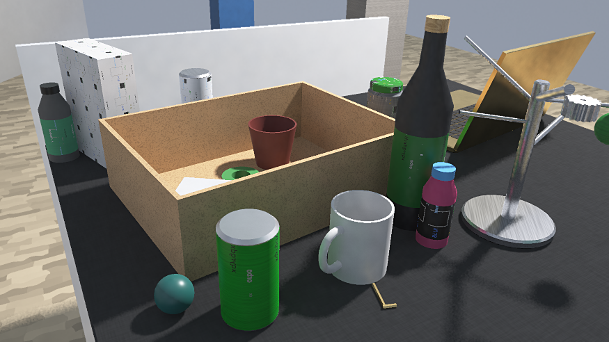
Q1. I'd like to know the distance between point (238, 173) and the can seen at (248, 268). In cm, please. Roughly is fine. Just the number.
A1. 36

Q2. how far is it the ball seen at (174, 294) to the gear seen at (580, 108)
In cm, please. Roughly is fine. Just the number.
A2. 49

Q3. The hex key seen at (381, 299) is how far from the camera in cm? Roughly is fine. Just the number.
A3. 58

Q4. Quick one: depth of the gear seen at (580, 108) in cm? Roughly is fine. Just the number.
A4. 53

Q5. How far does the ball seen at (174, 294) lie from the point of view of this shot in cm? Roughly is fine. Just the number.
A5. 53

